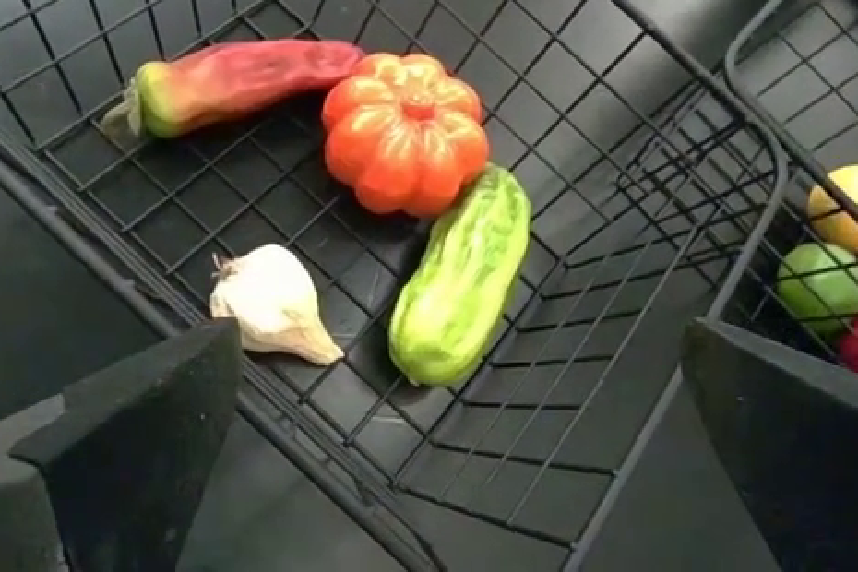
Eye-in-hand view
Suppose the green cucumber is centered in the frame; which way should the camera turn to center the red-green chili at pixel (237, 74) instead, right or left?
(1) left
(2) right
(1)
Trimming the image from the bottom edge upward, which of the white garlic bulb or the orange pumpkin stays visible longer?
(1) the white garlic bulb
(2) the orange pumpkin
(2)
In a left-right mirrored copy of this photo, which side shows the white garlic bulb, left or right?
(1) right
(2) left
(1)
To back away from the red-green chili at pixel (237, 74), should the gripper move toward the left or right side of the image?
(1) right
(2) left
(1)
If pixels are streamed from the bottom row upward, does the green cucumber arrive before the orange pumpkin?
(1) no
(2) yes
(2)
